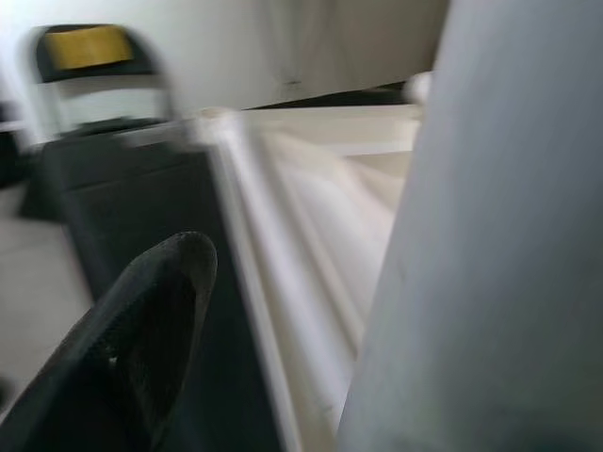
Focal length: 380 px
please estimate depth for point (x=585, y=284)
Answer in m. 0.113 m
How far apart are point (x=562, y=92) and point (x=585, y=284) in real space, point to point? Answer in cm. 5.7 cm
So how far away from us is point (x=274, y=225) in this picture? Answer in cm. 26.8 cm
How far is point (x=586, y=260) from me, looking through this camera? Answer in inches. 4.4 in
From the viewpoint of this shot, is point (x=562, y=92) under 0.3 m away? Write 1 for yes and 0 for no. 1
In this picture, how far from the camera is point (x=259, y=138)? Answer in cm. 38.3 cm
